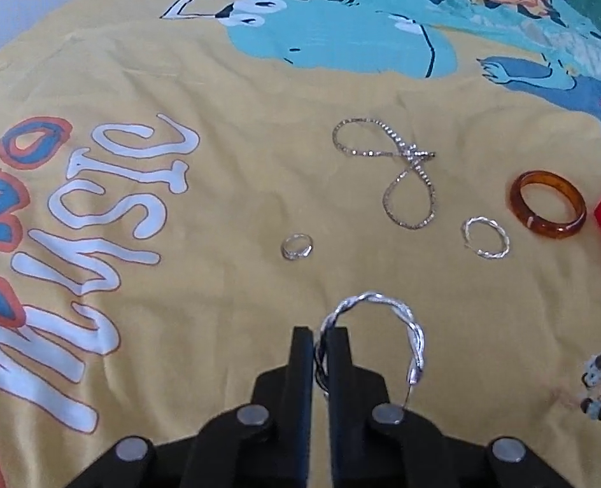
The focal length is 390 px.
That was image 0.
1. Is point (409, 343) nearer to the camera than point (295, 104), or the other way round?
point (409, 343)
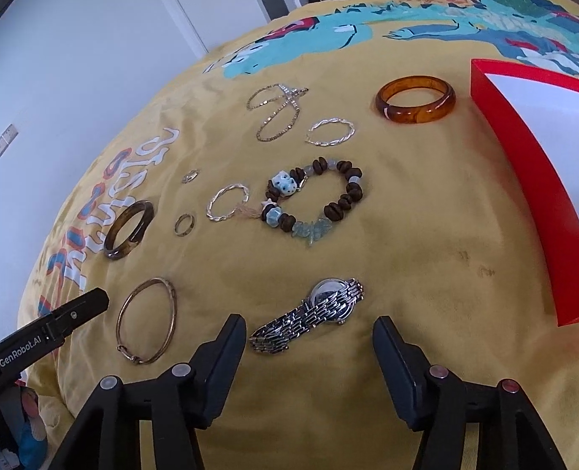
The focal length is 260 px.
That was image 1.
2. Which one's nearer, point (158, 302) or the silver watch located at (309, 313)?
the silver watch located at (309, 313)
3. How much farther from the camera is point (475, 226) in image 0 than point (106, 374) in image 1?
13.6 cm
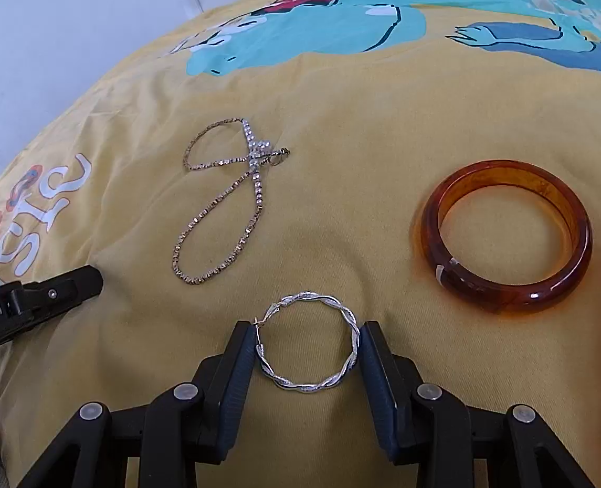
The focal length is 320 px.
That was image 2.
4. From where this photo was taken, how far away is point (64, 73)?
114.1 cm
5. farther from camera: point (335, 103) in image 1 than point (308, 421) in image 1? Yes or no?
yes
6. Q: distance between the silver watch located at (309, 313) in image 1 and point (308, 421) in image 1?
5.3 cm
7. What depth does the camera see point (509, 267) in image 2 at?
10.5 cm
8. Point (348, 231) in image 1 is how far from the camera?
14.2 cm
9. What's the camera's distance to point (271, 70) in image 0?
40.9 cm
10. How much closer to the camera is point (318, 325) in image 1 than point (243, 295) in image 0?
12.0 cm
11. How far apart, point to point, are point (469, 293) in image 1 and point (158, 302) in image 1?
19.2 cm
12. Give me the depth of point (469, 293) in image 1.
9.7 cm
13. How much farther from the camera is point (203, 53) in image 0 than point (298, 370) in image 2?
33.2 cm
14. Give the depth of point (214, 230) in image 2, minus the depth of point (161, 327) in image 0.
-6.3 cm
